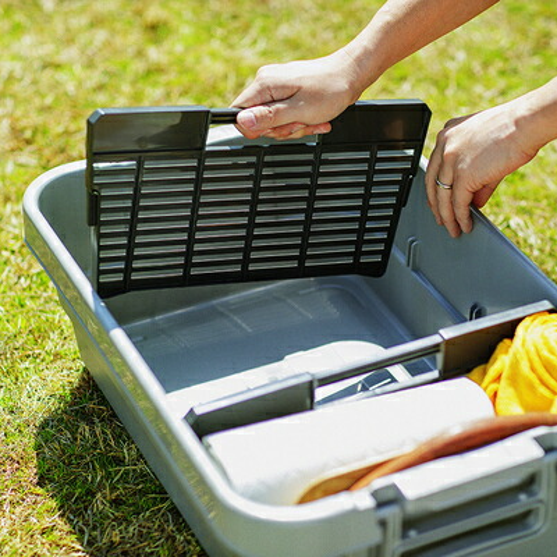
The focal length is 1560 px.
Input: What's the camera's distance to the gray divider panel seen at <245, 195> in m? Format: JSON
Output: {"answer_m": 1.46}
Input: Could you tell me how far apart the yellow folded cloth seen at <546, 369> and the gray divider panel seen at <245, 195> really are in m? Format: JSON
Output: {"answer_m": 0.35}
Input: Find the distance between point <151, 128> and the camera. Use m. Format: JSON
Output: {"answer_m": 1.35}
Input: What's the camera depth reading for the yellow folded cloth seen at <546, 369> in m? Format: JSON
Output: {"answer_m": 1.27}
